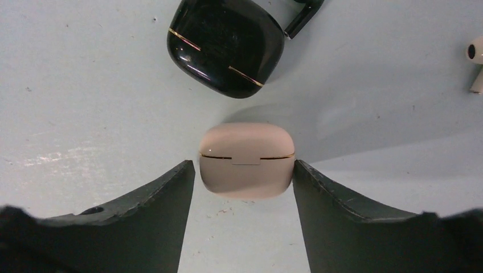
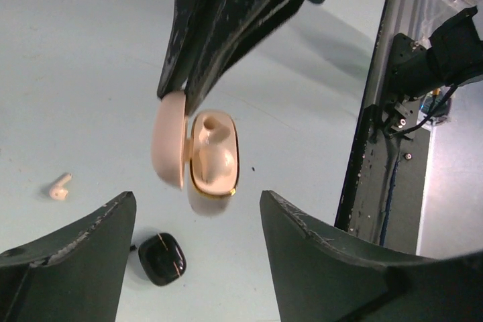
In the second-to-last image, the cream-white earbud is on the right.
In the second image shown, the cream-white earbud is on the left.
